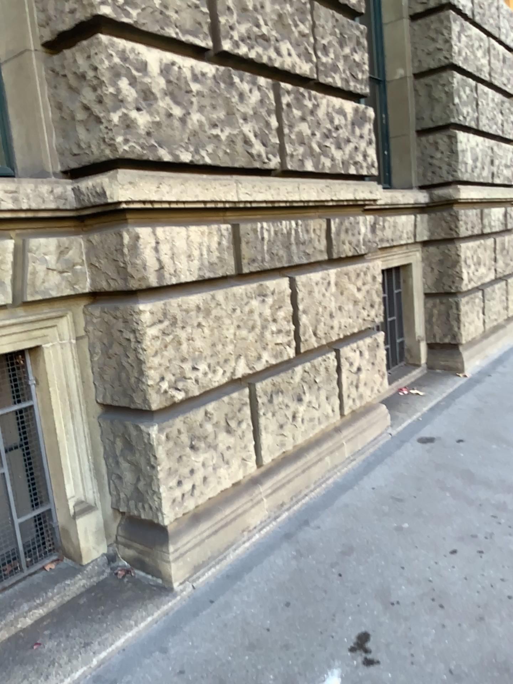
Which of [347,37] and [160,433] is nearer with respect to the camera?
[160,433]

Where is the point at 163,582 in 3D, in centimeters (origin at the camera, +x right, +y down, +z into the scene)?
(-41, 110, 249)

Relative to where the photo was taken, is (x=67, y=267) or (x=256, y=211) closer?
(x=67, y=267)

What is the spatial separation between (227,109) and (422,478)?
235 cm

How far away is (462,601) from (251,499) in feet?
3.52

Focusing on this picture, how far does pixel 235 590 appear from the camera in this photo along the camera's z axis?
8.06ft

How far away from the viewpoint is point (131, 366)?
2447 mm

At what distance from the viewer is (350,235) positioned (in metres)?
3.71

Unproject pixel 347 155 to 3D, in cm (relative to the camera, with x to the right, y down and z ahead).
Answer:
(58, -114, 357)

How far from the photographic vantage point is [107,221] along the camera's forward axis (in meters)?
2.34

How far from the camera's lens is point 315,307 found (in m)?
3.31

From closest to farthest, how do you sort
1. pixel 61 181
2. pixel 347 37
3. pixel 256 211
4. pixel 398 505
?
pixel 61 181 → pixel 256 211 → pixel 398 505 → pixel 347 37

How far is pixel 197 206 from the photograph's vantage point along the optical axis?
8.36 feet

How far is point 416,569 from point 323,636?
1.96ft

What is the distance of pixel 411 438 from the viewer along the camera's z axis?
13.3 feet

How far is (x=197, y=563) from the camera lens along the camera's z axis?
8.46 ft

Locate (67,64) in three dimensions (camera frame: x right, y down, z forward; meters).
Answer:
(-0.76, -1.09, 2.27)

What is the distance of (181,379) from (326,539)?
111 centimetres

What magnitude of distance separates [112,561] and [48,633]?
1.36 feet

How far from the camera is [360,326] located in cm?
376

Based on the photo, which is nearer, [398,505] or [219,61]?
[219,61]

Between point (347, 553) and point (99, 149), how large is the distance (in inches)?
83.2

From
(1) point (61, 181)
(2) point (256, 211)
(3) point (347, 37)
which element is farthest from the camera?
(3) point (347, 37)
